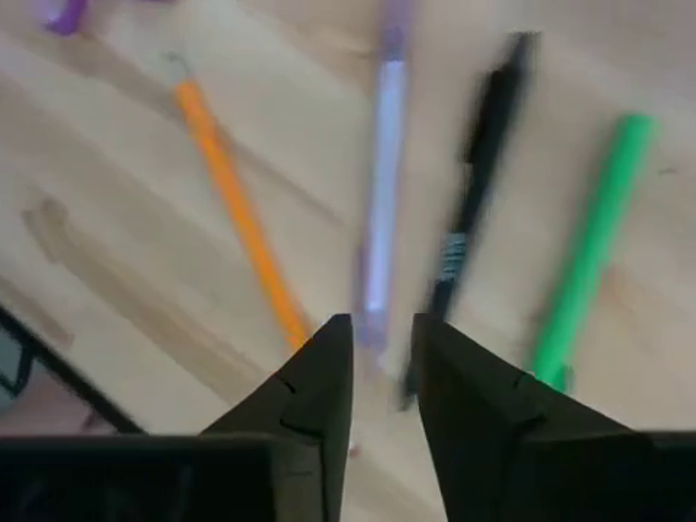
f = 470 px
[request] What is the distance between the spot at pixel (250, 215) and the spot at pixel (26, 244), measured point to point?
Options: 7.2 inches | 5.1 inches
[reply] 7.2 inches
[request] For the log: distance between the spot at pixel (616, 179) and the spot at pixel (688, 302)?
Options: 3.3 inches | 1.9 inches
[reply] 1.9 inches
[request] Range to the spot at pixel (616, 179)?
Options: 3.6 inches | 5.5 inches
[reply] 5.5 inches
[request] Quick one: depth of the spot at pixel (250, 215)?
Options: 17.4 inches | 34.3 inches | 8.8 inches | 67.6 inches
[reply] 8.8 inches
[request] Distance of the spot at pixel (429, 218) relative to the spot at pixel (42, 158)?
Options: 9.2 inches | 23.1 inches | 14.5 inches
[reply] 9.2 inches
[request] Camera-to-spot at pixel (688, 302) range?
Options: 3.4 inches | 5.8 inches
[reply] 5.8 inches
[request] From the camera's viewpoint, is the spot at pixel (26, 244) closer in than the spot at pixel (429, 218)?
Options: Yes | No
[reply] No
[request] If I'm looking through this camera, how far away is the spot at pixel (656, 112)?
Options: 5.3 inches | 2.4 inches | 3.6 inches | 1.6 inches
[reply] 5.3 inches
